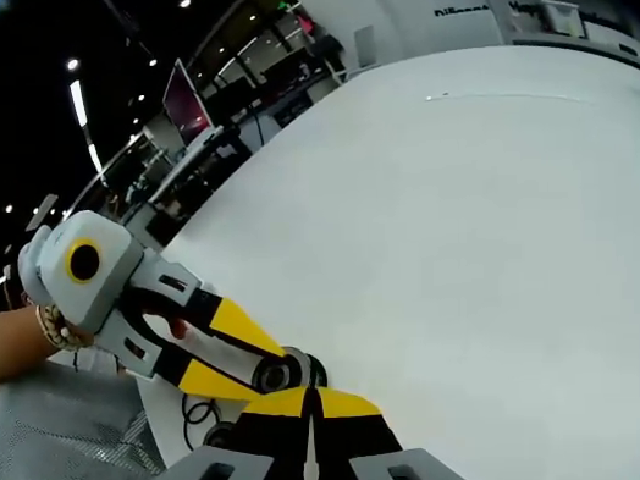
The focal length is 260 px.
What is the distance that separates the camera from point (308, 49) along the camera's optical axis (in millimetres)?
1920

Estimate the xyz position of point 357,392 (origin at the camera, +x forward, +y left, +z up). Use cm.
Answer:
(12.0, -2.1, -8.1)

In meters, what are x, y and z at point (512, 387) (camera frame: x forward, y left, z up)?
(0.080, -0.090, -0.065)

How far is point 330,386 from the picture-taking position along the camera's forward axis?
0.425 feet

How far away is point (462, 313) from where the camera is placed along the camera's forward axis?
12.2 centimetres

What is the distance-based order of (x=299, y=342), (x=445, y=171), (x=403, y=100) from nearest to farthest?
(x=299, y=342) < (x=445, y=171) < (x=403, y=100)

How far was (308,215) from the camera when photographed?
27.3cm

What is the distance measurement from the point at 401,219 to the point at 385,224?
1.4 cm

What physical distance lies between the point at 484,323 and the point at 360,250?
4.21 inches

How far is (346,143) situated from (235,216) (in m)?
0.20

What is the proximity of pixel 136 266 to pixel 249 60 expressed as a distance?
13.700 ft

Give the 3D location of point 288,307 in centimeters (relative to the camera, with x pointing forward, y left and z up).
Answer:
(19.1, 2.4, -5.1)

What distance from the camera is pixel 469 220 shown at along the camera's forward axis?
16.1 cm

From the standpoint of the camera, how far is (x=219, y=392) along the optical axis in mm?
112

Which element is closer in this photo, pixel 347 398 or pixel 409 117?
pixel 347 398

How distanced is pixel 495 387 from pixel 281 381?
0.11m

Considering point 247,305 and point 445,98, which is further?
point 445,98

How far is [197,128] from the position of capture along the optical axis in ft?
2.11

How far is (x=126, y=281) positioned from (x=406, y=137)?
12.75 inches

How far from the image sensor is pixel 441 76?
1.425 feet

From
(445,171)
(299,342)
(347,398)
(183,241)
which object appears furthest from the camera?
(183,241)

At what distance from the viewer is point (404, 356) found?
12.2cm
